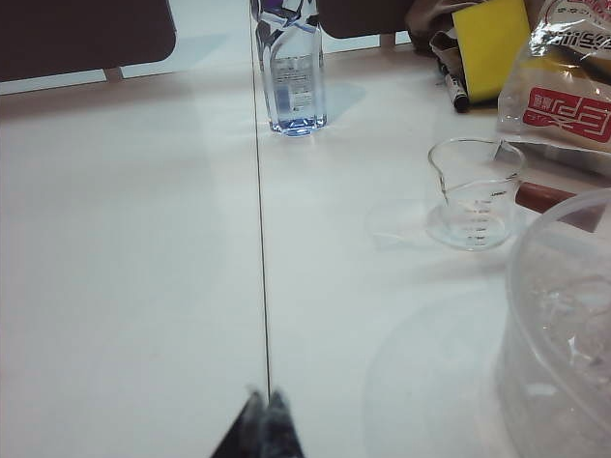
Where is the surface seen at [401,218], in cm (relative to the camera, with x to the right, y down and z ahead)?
(7.2, -0.8, 32.8)

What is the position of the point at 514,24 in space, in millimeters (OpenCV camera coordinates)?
(209, -204, 439)

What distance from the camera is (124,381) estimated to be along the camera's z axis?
0.239m

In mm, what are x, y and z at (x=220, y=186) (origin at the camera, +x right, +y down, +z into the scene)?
(-75, -37, 388)

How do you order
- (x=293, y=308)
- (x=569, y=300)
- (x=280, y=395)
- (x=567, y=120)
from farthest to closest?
(x=567, y=120) > (x=293, y=308) > (x=280, y=395) > (x=569, y=300)

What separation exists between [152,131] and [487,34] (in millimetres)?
370

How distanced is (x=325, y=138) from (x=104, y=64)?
0.374 meters

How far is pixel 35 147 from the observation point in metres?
0.488

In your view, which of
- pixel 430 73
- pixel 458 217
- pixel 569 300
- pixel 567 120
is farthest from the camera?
pixel 430 73

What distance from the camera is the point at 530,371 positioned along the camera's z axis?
0.189 metres

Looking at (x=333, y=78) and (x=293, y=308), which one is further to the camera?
(x=333, y=78)

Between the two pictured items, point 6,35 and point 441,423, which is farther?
point 6,35

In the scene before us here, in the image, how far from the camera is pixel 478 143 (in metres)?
0.405

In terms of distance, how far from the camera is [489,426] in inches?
7.89

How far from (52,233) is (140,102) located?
26.6 centimetres

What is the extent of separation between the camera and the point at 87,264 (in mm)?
320

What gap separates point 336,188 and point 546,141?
6.58 inches

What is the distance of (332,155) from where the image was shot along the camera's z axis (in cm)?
41.4

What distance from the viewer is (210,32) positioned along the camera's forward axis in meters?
0.816

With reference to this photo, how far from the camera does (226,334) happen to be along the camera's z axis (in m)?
0.257

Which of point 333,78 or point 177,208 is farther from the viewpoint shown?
point 333,78

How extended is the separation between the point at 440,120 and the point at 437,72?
0.137m

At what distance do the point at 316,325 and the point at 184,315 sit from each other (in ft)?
0.271
